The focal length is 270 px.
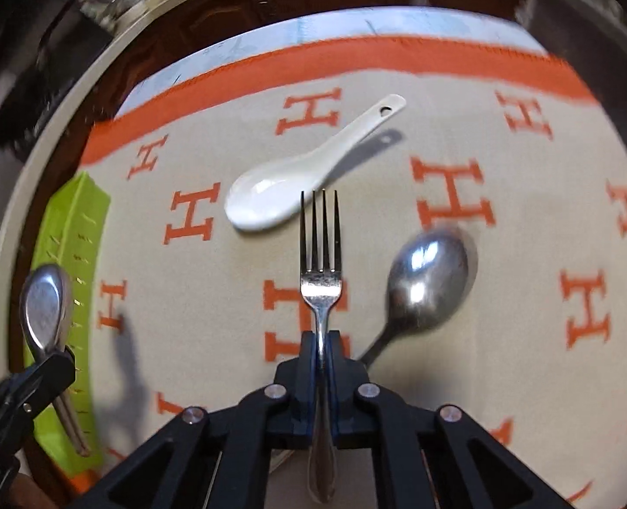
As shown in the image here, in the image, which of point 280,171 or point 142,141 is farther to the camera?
point 142,141

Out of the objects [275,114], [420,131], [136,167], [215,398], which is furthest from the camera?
[136,167]

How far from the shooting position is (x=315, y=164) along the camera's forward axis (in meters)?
0.151

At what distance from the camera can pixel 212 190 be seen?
0.179 m

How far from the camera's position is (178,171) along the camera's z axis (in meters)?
0.197

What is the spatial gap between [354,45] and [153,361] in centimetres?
32.2

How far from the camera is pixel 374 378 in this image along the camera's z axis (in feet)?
0.380

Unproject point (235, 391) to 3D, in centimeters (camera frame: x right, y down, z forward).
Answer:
(-4.4, 7.6, 13.1)

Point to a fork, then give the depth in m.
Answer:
(321,288), 0.128 m

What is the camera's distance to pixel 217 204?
17.3 cm

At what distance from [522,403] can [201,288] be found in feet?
0.654

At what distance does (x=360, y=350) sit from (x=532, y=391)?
0.333 feet

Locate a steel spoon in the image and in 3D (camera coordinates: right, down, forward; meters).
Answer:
(427, 278), at (0.053, 0.011, 0.115)

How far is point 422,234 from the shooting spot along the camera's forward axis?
0.426 ft

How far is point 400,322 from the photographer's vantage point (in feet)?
0.380

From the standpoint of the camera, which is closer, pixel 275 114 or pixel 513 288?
pixel 513 288

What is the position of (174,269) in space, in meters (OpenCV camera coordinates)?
(-0.096, 0.009, 0.167)

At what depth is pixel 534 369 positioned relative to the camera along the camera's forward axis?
9.5cm

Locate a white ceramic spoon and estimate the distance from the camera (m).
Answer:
(284, 186), 0.152 m

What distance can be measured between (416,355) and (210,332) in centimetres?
11.5

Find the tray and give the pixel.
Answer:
[73,229]

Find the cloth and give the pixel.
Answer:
(536, 229)
